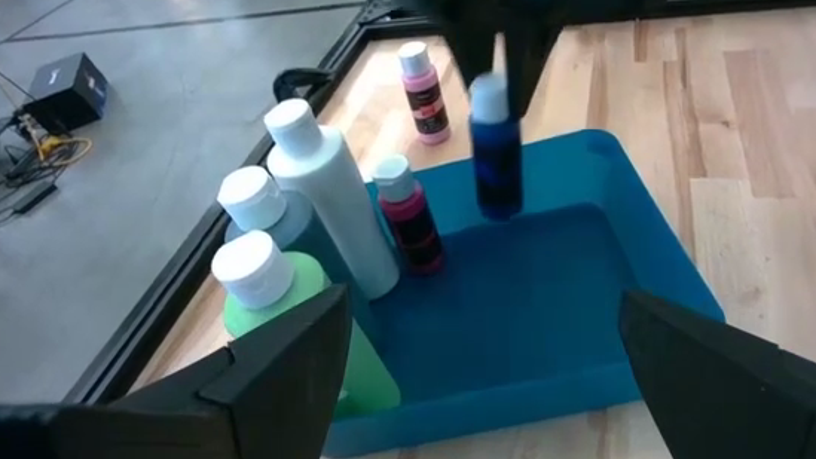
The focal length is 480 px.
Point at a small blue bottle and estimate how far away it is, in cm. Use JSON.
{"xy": [495, 129], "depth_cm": 29.6}
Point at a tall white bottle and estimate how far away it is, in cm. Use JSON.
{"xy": [311, 164], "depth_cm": 28.2}
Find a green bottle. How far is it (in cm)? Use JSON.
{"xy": [268, 278], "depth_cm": 20.1}
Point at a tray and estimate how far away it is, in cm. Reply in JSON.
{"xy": [503, 354], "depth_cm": 32.4}
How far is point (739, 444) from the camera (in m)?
0.070
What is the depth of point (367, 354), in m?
0.266
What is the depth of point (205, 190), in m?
2.094
